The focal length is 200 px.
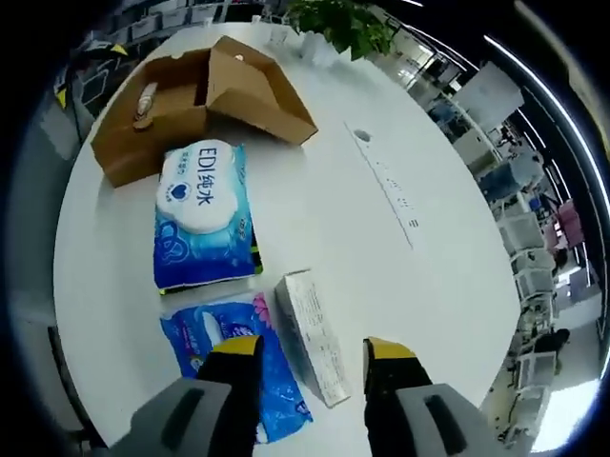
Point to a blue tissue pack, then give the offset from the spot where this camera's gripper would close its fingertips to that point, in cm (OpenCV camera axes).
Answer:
(278, 388), offset (-3.9, 5.8, -0.1)

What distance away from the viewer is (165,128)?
14.5 cm

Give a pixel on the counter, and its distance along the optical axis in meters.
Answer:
[381, 248], 0.277 meters

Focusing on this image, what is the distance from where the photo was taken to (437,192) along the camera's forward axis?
404 millimetres

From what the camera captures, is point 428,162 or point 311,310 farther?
point 428,162

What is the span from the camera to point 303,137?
0.26 meters

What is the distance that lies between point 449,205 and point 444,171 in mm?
146

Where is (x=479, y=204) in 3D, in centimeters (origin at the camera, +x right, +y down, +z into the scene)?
(58.7, -14.5, 52.7)

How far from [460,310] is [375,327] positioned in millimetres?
220

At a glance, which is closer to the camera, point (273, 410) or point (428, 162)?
point (273, 410)

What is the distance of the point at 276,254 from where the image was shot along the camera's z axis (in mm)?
221

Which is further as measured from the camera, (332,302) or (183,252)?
(332,302)

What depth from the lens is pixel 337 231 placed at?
26.0 centimetres

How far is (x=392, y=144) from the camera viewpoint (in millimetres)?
406

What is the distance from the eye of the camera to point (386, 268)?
0.27 metres

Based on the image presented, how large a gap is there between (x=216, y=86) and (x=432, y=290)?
439 millimetres

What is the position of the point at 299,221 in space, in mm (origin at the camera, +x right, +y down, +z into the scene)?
(-18, -29, 246)

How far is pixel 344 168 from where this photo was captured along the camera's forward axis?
31.0 centimetres

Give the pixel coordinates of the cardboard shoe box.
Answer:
[181, 105]

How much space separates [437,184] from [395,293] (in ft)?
1.12

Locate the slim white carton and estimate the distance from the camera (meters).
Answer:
(312, 335), 0.143 meters
